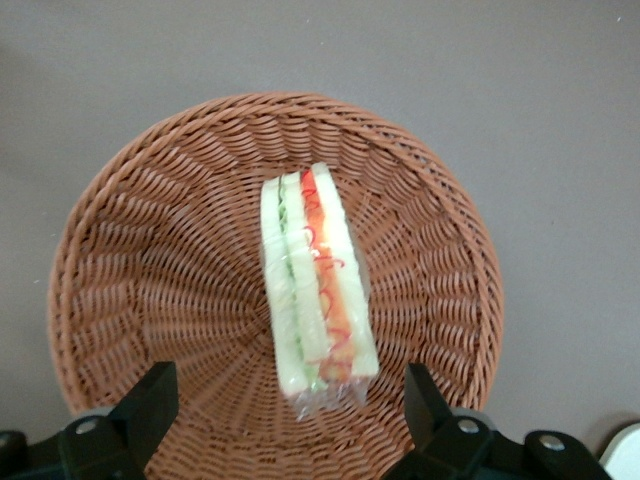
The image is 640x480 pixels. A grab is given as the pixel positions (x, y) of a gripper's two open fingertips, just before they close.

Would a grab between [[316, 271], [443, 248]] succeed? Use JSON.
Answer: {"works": false, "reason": "finger_hits_object"}

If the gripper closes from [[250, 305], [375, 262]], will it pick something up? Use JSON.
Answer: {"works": true}

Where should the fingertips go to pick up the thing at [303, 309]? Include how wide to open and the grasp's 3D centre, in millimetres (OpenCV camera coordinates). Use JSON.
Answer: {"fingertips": [[249, 308], [380, 275]], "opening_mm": 72, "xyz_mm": [-4, 25, 206]}

